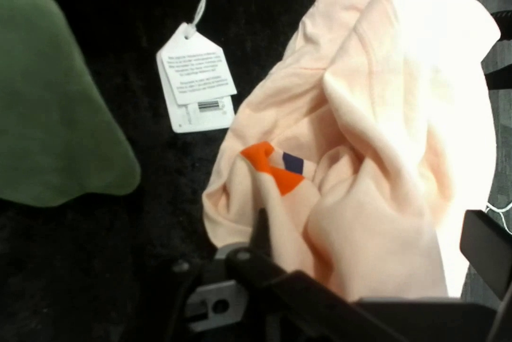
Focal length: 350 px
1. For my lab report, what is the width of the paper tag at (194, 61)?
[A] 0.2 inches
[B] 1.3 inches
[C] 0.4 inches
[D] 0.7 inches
B
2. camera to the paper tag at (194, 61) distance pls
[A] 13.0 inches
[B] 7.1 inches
B
